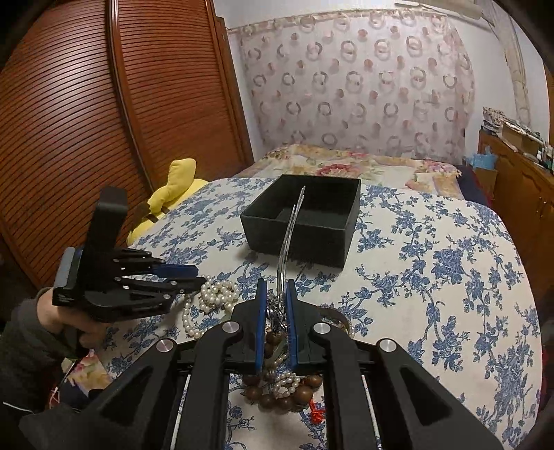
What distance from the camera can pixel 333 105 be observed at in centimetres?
172.3

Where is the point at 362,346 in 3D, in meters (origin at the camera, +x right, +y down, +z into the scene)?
(0.034, 0.044, 0.070)

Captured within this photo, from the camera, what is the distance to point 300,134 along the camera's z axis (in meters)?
2.060

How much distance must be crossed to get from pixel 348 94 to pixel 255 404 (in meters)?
2.166

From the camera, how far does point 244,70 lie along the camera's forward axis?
1789 millimetres

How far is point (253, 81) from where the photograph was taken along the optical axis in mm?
1846

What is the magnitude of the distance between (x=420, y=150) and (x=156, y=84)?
2145mm

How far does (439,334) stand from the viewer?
141 millimetres

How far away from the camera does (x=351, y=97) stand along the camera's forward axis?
5.270 feet

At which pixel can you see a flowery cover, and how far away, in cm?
(346, 162), 122.1 cm

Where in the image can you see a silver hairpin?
(283, 268)

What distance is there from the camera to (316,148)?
1.392 meters

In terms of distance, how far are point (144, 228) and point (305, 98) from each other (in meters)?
1.924

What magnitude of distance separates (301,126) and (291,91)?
40.0 cm

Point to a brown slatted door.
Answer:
[104, 120]

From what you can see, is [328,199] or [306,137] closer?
[328,199]

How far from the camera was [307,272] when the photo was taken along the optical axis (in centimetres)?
24.3

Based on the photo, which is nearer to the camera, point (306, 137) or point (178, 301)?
point (178, 301)

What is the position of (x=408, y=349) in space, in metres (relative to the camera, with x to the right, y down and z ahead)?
(0.118, 0.103, 0.142)
